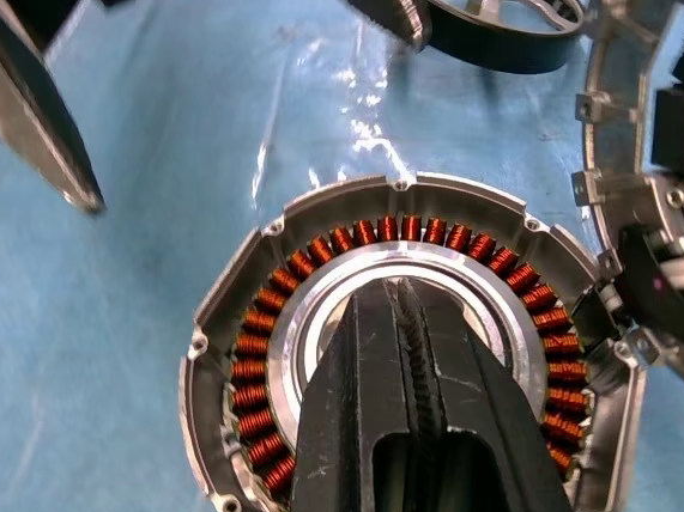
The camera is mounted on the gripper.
Operator: Would you say point (x=520, y=306) is behind point (x=385, y=164), depth-wise, from the camera's view?
Robot: No
Operator: Is the spoked rotor at (x=494, y=16) nearer than 100 millimetres to the camera or not?
Robot: No
Operator: Need depth of point (x=139, y=269) from the camera. [mm] Roughly is fine.
Robot: Approx. 147 millimetres
Operator: I need to know which is nearer the camera, point (x=238, y=451) or point (x=509, y=407).
Robot: Point (x=509, y=407)
